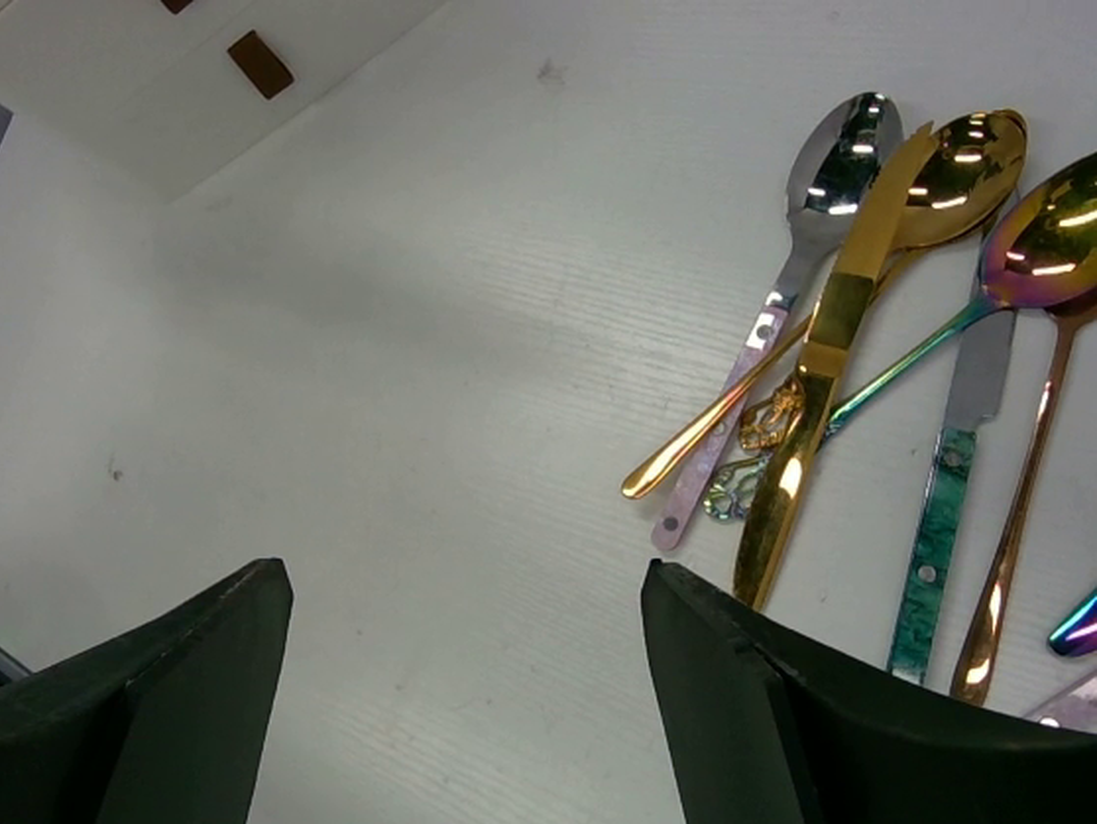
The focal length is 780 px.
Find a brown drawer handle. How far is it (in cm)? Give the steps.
Location: (252, 54)
Endpoints: (239, 39), (282, 90)
Apparent size = √((282 - 239)² + (90 - 39)²) = 67 px
Physical size ≈ 3.6 cm
Depth = focal length × physical size / apparent size = 780 × 3.6 / 67 = 41.9 cm
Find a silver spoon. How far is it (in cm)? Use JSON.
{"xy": [842, 158], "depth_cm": 32.0}
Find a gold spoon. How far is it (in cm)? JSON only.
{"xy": [964, 185], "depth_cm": 29.9}
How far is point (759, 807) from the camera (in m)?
0.089
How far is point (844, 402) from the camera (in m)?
0.318
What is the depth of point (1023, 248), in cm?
28.6
